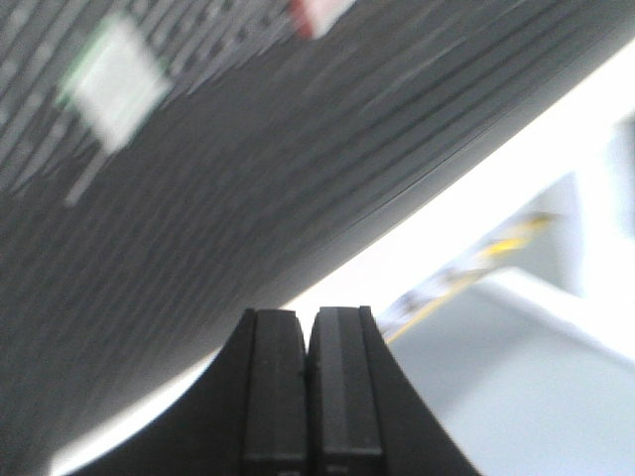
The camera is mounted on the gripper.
**Distance of the surface at (x=160, y=425) from the lens (metres)? Answer in JSON.**
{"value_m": 0.07}

**Quick one: the surface at (x=494, y=393) nearer the lens than the surface at (x=269, y=103)? Answer in JSON.**
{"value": false}

**What's the depth to the surface at (x=287, y=49) (metres)? Answer in JSON.**
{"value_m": 0.27}

**What distance separates the surface at (x=418, y=170) from the camera (metres)? Answer in JSON.**
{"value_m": 0.35}

**Is the surface at (x=167, y=56) out past 0.13 m from the camera? Answer in JSON.**
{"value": true}

